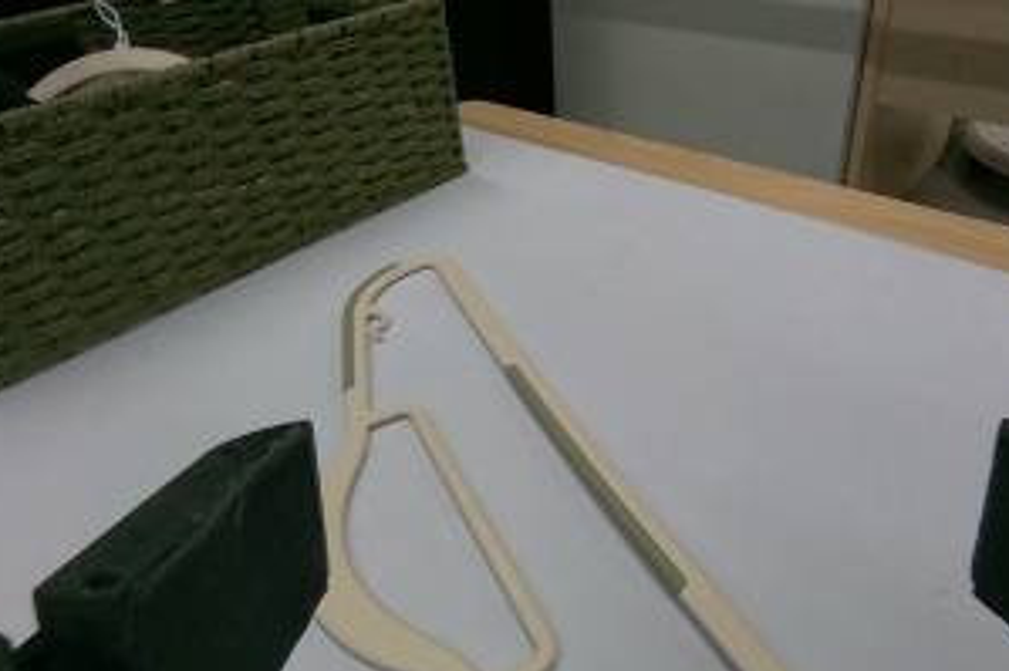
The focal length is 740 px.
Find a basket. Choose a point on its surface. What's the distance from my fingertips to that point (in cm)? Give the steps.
Where the fingertips would meet: pixel (640, 447), depth ≈ 11.2 cm
Basket: pixel (173, 187), depth ≈ 40.1 cm
Forward = object depth - fingertip depth = 40.1 - 11.2 = 28.9 cm
Right of the fingertips ≈ -23.4 cm
Down from the fingertips ≈ -12.6 cm
Total distance = sqrt(forward^2 + right^2 + down^2) = sqrt(28.9^2 + (-23.4)^2 + (-12.6)^2) = 39.3 cm
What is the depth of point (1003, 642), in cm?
23.1
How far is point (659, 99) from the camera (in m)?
1.65
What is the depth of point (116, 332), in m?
0.41
